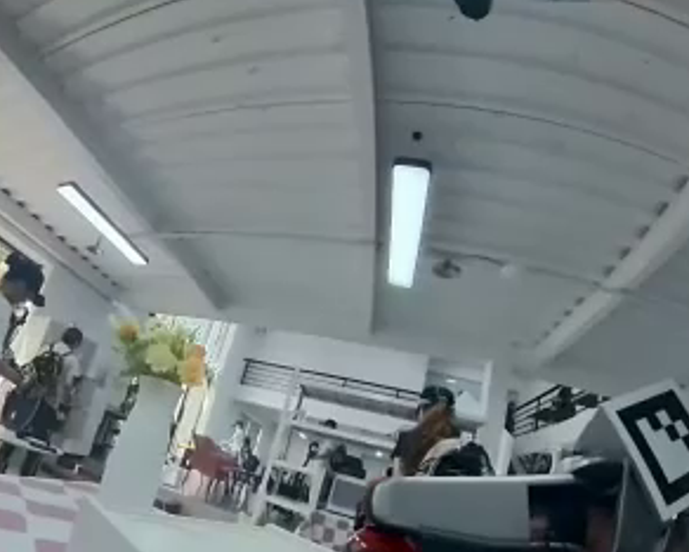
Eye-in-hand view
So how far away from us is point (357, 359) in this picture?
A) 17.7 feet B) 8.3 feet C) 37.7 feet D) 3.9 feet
A) 17.7 feet
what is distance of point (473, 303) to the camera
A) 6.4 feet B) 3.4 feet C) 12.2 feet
C) 12.2 feet
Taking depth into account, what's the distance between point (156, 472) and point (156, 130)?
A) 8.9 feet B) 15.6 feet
A) 8.9 feet
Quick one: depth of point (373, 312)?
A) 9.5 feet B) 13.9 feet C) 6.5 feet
B) 13.9 feet
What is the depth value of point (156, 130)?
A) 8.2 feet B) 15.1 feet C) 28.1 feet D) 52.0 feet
A) 8.2 feet
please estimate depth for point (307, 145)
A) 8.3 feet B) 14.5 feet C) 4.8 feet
A) 8.3 feet
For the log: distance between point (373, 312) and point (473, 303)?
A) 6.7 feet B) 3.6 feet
B) 3.6 feet
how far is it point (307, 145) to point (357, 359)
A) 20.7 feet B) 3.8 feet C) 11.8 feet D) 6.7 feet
C) 11.8 feet
